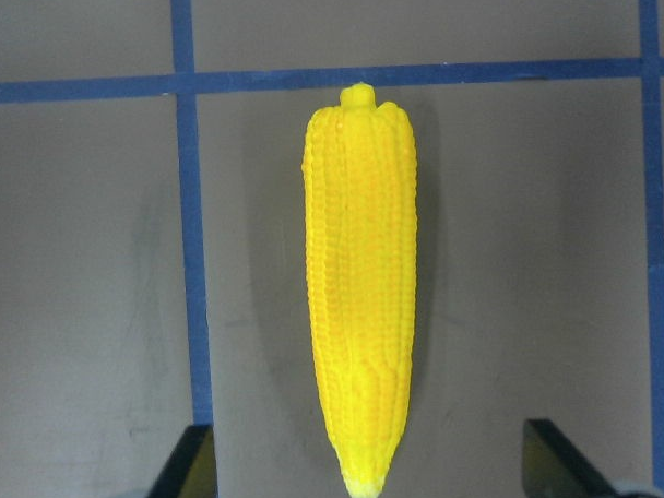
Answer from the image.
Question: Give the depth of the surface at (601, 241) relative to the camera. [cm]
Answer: The surface at (601, 241) sits about 26.2 centimeters away.

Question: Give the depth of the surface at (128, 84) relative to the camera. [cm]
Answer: The surface at (128, 84) sits about 24.5 centimeters away.

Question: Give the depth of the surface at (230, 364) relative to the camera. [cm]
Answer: The surface at (230, 364) sits about 25.4 centimeters away.

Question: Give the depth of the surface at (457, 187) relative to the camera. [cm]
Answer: The surface at (457, 187) sits about 25.7 centimeters away.

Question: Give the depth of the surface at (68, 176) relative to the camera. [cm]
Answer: The surface at (68, 176) sits about 24.5 centimeters away.

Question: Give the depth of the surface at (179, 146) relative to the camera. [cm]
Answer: The surface at (179, 146) sits about 24.7 centimeters away.

